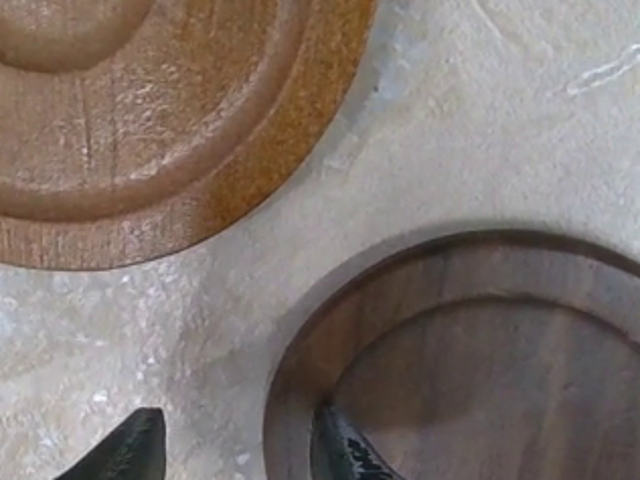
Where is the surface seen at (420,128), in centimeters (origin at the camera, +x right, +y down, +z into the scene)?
(1.7, -1.9, 13.9)

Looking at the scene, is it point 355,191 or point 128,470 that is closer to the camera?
point 128,470

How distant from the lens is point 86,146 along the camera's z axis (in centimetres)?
13.5

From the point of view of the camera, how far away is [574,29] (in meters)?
0.133

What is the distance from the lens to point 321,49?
4.95 inches

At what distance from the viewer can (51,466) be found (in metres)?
0.164

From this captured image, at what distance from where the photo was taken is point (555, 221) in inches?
5.61

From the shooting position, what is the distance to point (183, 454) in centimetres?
16.1

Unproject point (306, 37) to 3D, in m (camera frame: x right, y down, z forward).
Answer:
(-0.002, -0.032, 0.126)

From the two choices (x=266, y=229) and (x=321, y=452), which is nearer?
(x=321, y=452)

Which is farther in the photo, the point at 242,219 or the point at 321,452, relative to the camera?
the point at 242,219

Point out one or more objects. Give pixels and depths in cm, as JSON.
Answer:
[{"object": "dark brown coaster", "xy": [515, 406], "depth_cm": 14.8}]

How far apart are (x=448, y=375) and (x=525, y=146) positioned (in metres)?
0.043

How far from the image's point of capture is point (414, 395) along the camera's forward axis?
14.8 cm

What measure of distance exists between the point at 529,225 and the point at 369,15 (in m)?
0.048

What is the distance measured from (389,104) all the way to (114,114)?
0.047 m

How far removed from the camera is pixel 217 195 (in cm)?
13.3

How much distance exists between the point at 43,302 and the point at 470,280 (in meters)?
0.082
